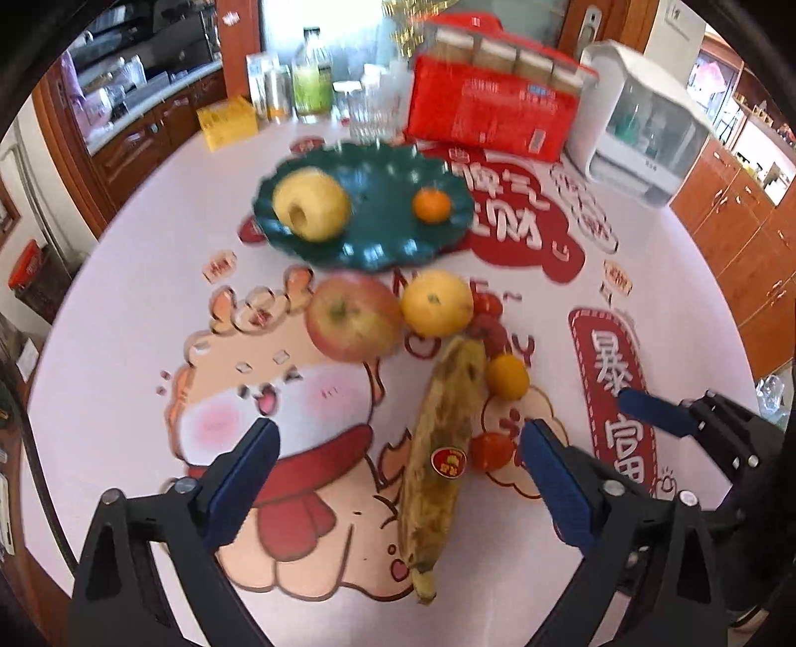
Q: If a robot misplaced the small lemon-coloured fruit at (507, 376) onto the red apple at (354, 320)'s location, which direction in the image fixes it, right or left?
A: right
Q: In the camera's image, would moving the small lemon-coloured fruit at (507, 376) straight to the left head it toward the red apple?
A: yes
